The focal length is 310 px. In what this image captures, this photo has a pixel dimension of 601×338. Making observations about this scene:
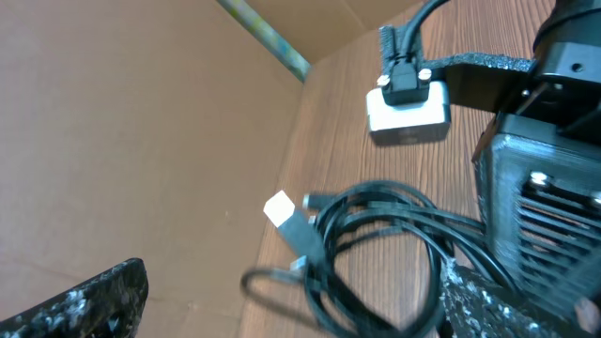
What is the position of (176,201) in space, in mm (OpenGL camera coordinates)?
(-244, -62, -593)

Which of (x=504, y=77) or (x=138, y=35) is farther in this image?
(x=138, y=35)

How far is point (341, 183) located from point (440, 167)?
19.8 cm

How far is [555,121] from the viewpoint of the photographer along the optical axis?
12.1 cm

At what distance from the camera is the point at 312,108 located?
0.83m

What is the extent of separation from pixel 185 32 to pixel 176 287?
54.3 cm

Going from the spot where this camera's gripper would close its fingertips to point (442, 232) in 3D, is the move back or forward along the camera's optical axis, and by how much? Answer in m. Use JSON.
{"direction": "forward", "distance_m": 0.044}

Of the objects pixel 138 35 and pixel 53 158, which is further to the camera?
pixel 138 35

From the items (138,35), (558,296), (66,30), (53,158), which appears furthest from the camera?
(138,35)

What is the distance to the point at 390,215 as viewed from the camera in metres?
0.15

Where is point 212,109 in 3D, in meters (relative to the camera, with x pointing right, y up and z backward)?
(-0.202, 0.137, -0.694)

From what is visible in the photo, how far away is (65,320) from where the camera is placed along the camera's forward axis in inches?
2.45

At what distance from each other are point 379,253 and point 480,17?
1.550 ft

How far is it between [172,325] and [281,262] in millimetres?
225

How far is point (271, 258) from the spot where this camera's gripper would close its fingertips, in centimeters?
58.3

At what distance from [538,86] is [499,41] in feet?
1.62

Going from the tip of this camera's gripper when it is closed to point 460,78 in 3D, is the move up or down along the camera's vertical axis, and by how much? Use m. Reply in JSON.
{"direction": "up", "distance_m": 0.075}

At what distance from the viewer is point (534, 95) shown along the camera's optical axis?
118 millimetres

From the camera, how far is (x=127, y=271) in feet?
0.28

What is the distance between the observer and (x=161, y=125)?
604 millimetres

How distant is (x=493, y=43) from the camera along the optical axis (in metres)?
0.51

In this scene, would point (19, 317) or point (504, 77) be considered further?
point (504, 77)

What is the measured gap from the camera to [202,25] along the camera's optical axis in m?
0.72

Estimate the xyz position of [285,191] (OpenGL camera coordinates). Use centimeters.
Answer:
(-4.0, -5.2, -73.8)

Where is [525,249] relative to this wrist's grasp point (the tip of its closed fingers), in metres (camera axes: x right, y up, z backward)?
(0.091, 0.002, -0.026)

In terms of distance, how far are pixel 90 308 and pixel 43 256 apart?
19.97 inches

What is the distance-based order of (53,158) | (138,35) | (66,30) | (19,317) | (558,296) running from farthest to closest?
(138,35) > (66,30) > (53,158) > (558,296) > (19,317)
